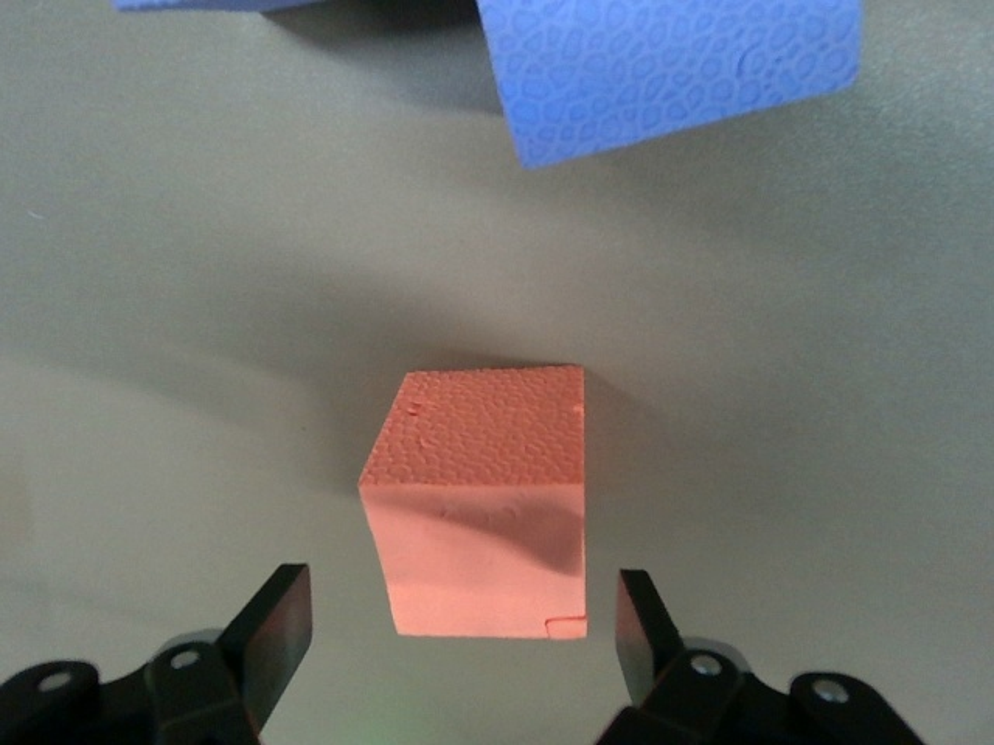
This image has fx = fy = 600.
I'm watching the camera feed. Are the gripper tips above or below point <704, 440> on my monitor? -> below
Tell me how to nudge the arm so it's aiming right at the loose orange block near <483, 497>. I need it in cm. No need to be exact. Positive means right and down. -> (1, -3)
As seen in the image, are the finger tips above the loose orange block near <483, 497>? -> no
